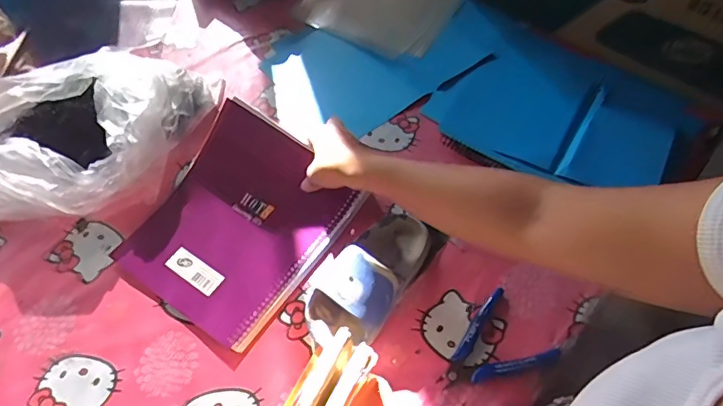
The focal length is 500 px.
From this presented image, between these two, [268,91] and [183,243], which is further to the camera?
[268,91]

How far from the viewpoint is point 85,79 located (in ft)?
2.19

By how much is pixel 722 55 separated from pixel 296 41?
0.59 m

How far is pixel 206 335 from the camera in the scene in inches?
21.44

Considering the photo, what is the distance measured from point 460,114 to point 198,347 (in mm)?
457

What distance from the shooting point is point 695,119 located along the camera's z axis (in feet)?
2.19

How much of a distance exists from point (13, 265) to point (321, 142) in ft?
1.32

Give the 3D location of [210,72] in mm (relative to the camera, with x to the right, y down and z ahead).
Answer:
(-234, -202, 777)

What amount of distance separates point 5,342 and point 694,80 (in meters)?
0.90

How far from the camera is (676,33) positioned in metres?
0.64

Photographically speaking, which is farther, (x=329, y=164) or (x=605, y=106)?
(x=605, y=106)

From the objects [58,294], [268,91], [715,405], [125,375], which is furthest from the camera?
[268,91]

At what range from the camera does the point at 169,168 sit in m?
0.67

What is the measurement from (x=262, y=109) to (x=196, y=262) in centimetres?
25.7

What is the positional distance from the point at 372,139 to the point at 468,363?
318mm

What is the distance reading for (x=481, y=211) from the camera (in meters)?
0.44

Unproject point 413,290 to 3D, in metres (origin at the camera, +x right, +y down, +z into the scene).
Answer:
(0.058, 0.098, 0.563)

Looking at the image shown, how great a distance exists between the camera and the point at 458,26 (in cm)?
83.5

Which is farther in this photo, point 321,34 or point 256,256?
point 321,34

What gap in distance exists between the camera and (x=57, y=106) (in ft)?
2.22

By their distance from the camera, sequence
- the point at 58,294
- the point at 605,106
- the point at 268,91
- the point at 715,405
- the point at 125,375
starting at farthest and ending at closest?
the point at 268,91, the point at 605,106, the point at 58,294, the point at 125,375, the point at 715,405

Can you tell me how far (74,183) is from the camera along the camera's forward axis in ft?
1.98

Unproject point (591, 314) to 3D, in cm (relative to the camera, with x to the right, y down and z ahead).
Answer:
(24.1, 11.7, 52.8)
